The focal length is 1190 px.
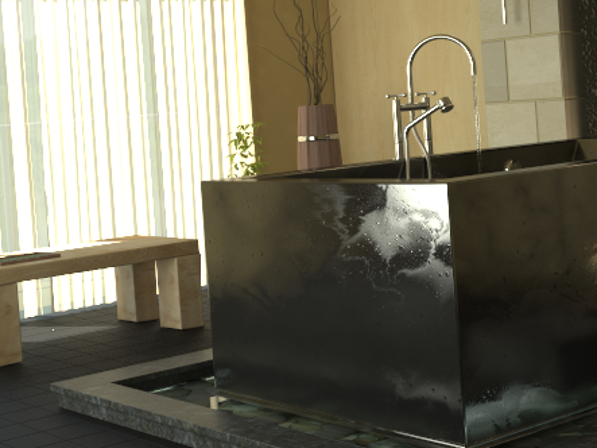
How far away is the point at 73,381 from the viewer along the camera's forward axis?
163 inches

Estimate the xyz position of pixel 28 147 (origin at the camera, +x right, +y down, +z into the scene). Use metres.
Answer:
(-1.35, -0.38, 5.89)

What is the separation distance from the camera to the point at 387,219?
11.2ft

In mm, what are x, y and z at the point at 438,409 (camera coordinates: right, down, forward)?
(372, 497, 3351)

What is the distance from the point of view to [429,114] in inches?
177

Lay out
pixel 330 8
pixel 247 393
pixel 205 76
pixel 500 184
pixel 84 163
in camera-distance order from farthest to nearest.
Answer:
pixel 330 8
pixel 205 76
pixel 84 163
pixel 247 393
pixel 500 184

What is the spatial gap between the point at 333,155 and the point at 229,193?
2.41 metres

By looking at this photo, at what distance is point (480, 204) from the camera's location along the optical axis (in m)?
3.32

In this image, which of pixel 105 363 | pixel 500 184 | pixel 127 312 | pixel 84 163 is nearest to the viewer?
pixel 500 184

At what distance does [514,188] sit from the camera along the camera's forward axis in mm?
3411

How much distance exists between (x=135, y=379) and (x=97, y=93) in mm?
2373

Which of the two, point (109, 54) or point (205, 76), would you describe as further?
point (205, 76)

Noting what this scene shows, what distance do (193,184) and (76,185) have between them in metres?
0.76

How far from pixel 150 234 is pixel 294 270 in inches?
111

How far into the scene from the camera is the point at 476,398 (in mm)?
3321

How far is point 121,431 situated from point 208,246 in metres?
0.67

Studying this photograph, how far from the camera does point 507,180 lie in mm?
3391

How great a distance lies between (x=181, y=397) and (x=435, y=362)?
113 centimetres

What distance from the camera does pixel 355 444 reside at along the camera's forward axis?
349 cm

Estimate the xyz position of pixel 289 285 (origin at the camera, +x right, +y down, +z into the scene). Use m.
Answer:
(-0.03, 0.19, 3.74)

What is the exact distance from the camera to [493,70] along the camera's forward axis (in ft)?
19.9

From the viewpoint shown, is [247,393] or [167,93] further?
[167,93]
